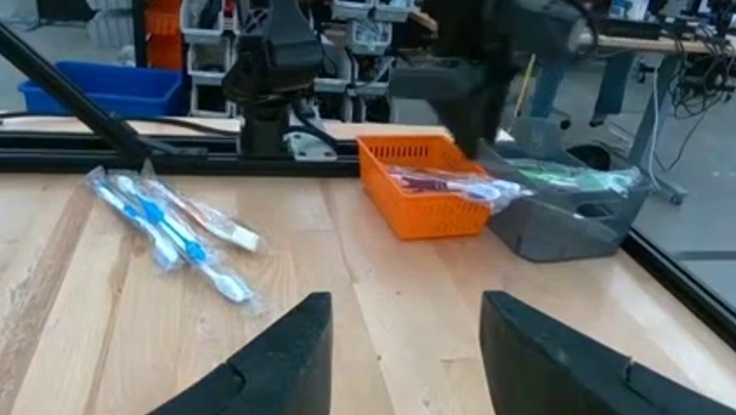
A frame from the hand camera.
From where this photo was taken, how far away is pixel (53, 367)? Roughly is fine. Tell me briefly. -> 36 cm or so.
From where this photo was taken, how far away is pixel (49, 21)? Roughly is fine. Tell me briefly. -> 380 cm or so.
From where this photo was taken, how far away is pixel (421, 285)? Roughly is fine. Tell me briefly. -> 50 cm or so.
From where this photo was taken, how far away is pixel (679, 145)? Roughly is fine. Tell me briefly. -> 335 cm or so.
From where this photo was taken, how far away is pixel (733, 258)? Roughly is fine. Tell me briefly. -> 244 cm or so.
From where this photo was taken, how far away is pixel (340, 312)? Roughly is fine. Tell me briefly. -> 45 cm or so.
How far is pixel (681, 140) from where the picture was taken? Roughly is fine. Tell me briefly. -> Roughly 336 cm from the viewpoint.
